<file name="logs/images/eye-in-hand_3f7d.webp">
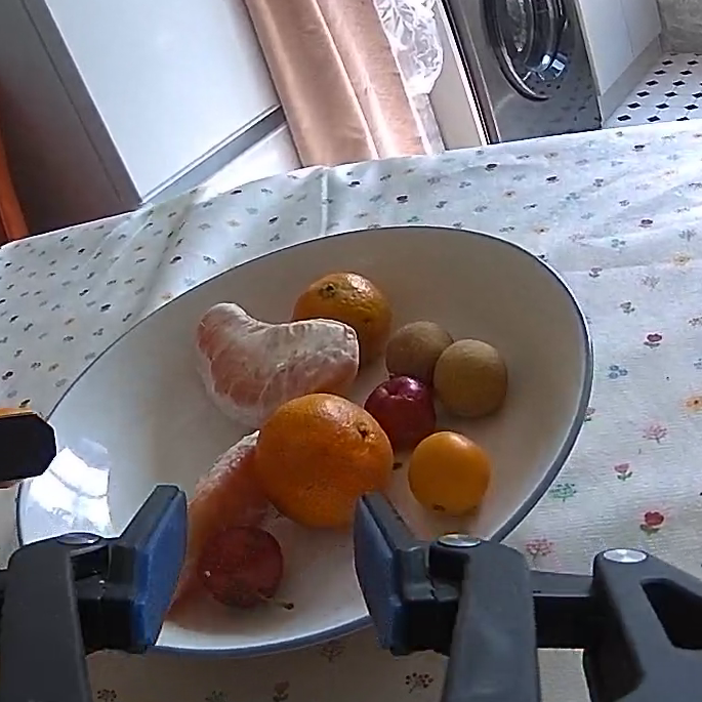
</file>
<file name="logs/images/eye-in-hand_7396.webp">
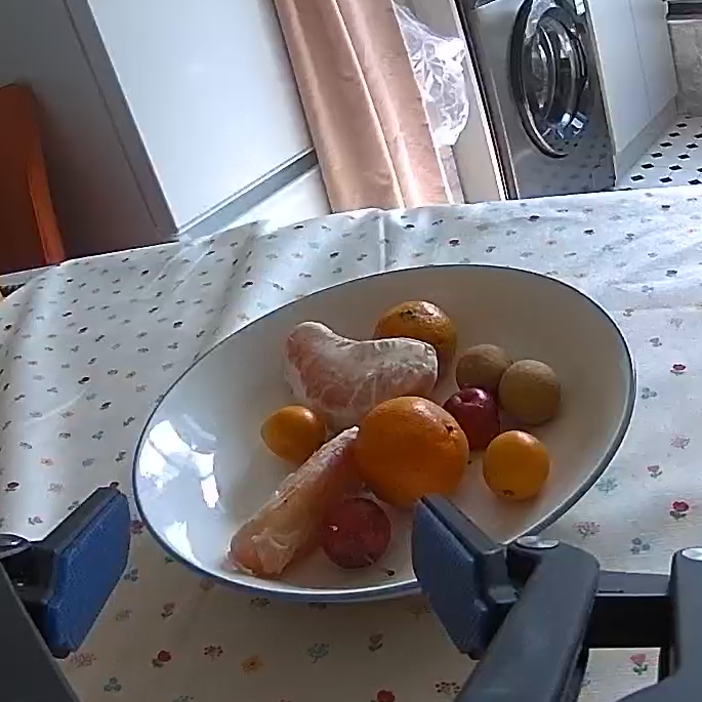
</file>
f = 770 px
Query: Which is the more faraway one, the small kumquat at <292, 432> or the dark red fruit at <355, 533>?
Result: the small kumquat
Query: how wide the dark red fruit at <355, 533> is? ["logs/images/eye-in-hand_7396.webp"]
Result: 2.6 cm
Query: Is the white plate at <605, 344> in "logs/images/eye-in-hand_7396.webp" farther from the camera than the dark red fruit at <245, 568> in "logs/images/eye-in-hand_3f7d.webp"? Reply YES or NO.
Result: YES
